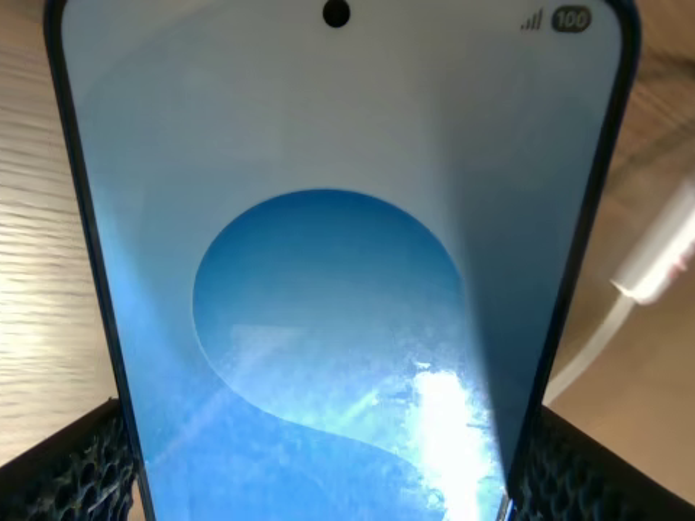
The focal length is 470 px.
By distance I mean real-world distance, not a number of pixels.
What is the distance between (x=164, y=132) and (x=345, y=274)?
0.115 feet

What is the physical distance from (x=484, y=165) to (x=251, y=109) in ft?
0.12

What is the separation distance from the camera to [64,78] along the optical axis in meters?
0.07

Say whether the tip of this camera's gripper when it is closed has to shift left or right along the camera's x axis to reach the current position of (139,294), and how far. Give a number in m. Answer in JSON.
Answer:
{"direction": "left", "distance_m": 0.030}

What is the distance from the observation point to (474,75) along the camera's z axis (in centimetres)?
6.6

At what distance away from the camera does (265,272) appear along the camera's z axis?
7.7 cm

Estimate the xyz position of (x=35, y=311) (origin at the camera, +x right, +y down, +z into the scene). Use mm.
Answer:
(-110, 18, 161)

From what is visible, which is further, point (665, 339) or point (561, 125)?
point (665, 339)

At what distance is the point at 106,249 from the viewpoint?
74mm

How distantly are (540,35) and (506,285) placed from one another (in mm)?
37

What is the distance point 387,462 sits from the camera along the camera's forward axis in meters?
0.09

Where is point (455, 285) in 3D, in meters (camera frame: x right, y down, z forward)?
(0.018, 0.004, 0.078)

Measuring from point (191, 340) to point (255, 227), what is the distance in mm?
24

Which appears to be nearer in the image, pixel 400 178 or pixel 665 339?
pixel 400 178

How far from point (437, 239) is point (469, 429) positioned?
3.8cm

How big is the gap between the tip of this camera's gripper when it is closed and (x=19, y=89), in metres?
0.12

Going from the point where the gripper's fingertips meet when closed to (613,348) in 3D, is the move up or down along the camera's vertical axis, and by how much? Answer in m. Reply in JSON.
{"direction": "down", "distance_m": 0.090}

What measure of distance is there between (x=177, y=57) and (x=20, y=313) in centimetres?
13.8

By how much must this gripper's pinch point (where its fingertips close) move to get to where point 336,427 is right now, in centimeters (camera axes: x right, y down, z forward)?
(0.3, -0.2, -0.5)

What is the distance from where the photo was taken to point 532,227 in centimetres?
7.4

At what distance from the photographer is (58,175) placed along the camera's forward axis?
0.14 m

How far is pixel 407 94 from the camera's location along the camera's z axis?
2.61 inches

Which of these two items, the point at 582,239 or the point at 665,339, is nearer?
the point at 582,239

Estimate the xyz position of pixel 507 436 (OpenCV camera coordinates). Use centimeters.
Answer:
(3.0, 3.3, 8.8)

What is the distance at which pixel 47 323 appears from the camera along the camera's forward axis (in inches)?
6.51
